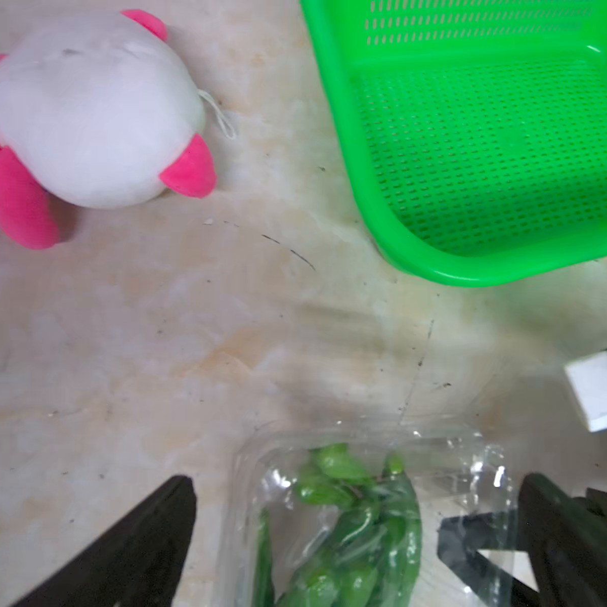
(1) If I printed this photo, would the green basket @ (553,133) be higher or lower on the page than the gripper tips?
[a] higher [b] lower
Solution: a
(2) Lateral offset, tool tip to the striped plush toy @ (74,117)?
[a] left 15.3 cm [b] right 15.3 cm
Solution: a
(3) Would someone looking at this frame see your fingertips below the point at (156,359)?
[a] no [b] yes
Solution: b
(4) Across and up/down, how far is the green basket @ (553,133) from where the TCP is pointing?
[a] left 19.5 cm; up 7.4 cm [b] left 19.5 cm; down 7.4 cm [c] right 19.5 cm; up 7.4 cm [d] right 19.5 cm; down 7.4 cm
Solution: c
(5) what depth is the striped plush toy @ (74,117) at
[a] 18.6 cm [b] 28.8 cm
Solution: a
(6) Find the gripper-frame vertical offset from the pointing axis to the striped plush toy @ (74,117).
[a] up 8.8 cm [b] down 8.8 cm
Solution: a
